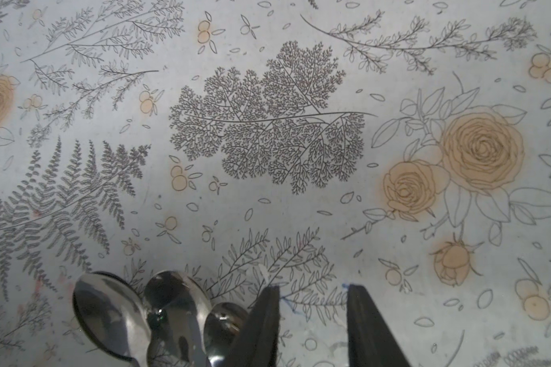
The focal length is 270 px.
[request] Relative to the TCP, is the steel spoon at (179,306) off to the right?
[a] Yes
[b] No
[reply] [b] No
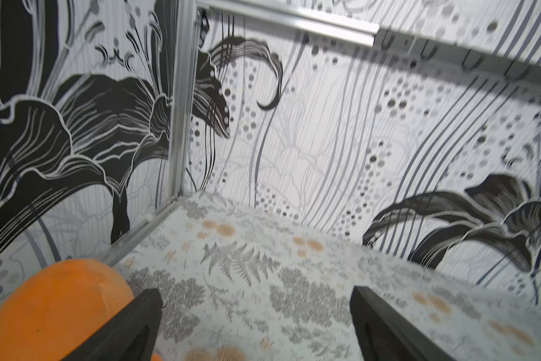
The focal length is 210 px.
[request] Relative to the TCP, is the orange plush toy off to the right?
[a] No
[b] Yes
[reply] [a] No
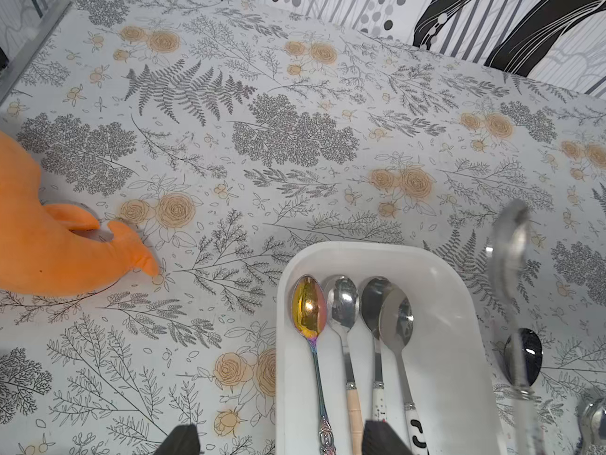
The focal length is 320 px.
[request] Relative to the TCP, is the black-and-white cow-patterned handle at (412,421) off to the right?
[a] Yes
[b] No
[reply] [a] Yes
